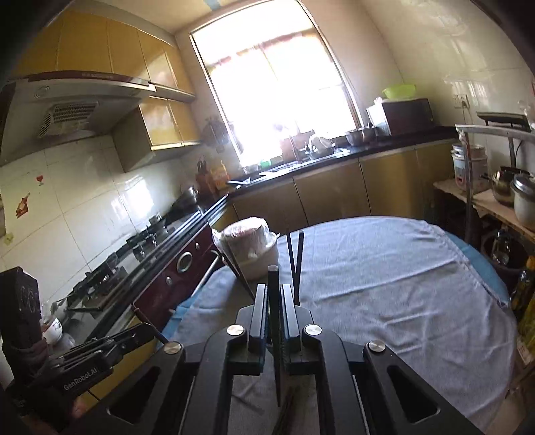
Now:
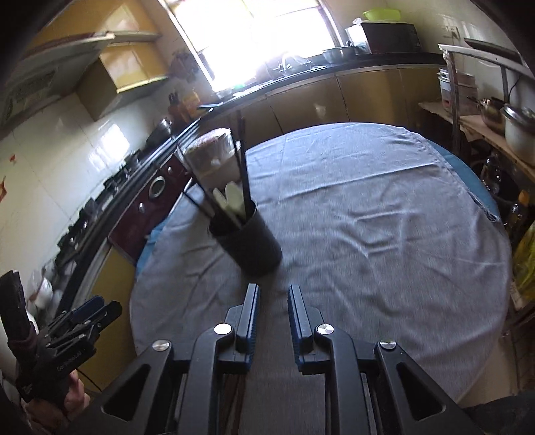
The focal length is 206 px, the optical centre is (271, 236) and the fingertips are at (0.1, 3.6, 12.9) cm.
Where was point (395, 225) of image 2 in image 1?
[419, 326]
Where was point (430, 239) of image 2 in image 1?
[449, 335]
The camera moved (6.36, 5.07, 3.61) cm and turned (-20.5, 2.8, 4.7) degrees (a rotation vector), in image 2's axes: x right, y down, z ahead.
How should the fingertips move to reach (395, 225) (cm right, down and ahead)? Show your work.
Match in image 1: (419, 326)
Lens distortion: too large to triangulate
Depth ≈ 28.2 cm
Right of the camera ≈ 19.6 cm
Down from the camera ≈ -1.7 cm
From the fingertips = (right, down, depth) - fingertips = (19.6, -1.7, 28.2) - (0.1, 3.6, 12.9) = (19.5, -5.3, 15.3) cm
Is that point where the fingertips would close? no
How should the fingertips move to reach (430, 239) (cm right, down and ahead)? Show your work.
Match in image 1: (449, 335)
Lens distortion: too large to triangulate
Depth ≈ 23.7 cm
Right of the camera ≈ 23.6 cm
Down from the camera ≈ 0.5 cm
From the fingertips = (right, down, depth) - fingertips = (23.6, 0.5, 23.7) - (0.1, 3.6, 12.9) = (23.5, -3.1, 10.8) cm
Is that point where the fingertips would close? no
